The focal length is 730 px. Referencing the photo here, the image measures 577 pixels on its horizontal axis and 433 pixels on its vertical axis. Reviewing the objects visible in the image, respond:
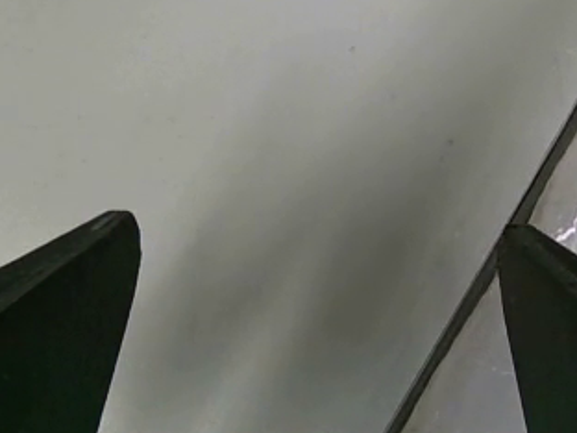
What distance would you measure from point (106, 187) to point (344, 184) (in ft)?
0.263

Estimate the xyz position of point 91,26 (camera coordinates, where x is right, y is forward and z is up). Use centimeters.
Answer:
(-6.7, 24.9, 6.5)

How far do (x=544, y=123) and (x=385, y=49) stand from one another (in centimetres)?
6.7

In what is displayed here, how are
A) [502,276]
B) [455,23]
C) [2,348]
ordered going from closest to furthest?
1. [2,348]
2. [502,276]
3. [455,23]

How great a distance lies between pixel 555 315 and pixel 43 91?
0.191 metres

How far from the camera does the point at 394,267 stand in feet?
0.830

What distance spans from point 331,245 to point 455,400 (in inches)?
2.64

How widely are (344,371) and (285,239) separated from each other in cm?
4.8

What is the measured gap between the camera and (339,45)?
0.261 meters

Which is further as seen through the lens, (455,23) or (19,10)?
(455,23)

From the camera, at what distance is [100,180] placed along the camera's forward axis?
0.798 ft

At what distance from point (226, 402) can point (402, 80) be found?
127 mm

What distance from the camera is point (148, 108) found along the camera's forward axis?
24.8cm

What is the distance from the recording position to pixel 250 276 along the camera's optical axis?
246 mm

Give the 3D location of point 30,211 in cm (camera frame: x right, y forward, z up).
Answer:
(-8.2, 23.9, 0.2)

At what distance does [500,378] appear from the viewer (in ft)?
0.820

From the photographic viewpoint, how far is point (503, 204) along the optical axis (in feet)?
0.857

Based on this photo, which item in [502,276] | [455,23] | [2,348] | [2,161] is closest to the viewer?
[2,348]

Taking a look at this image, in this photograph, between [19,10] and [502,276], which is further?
[19,10]

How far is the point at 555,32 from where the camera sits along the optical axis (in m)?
0.274

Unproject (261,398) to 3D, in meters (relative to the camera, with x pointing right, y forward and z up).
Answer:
(-0.008, 0.242, -0.058)

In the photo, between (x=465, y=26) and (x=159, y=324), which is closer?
(x=159, y=324)

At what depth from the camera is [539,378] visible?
0.387 ft
